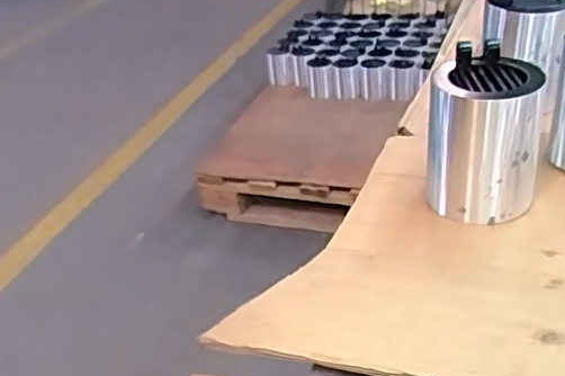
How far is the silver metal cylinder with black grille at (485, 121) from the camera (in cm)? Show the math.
Edges: (491, 41), (479, 224)
Real size ~ 15.0 cm
Size in pixels = sqrt((491 - 479)**2 + (224 - 41)**2) = 183 px
Focal length ~ 650 px
Distance from the camera = focal length * real size / size in pixels = 650 * 15.0 / 183 = 53.3 cm
